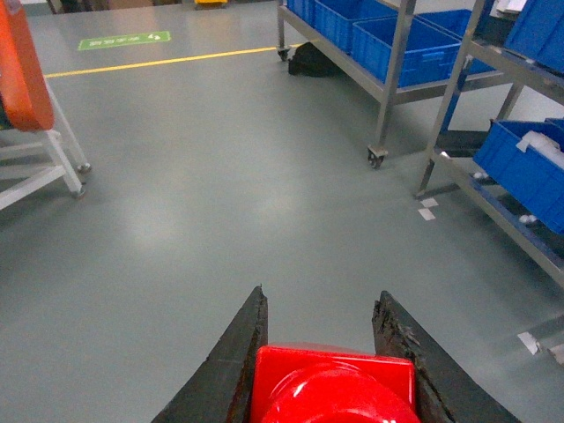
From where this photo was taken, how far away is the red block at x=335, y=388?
6.6 centimeters
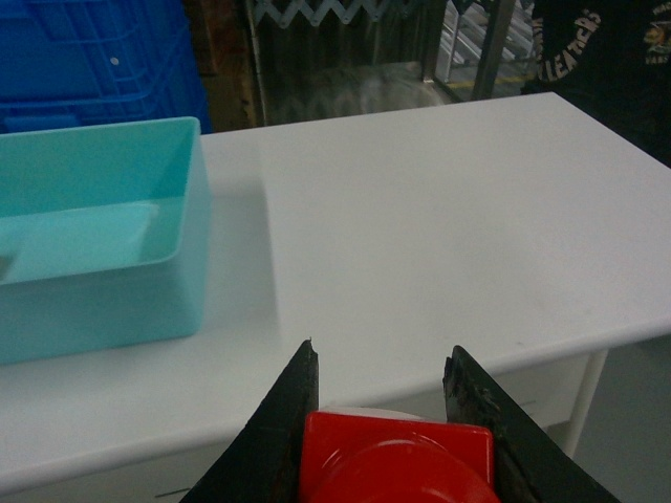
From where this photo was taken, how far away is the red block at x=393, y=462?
6.3 centimeters
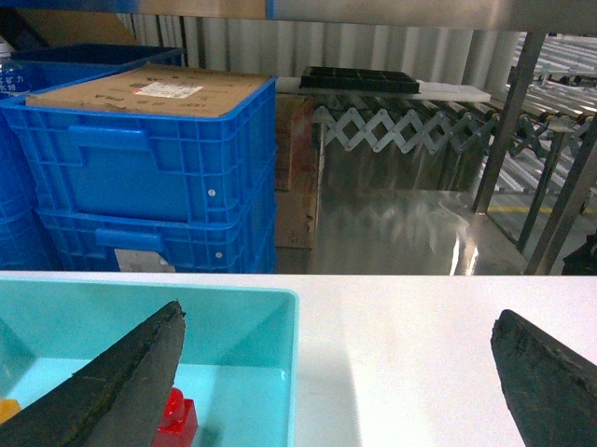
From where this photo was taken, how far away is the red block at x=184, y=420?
29.7 centimeters
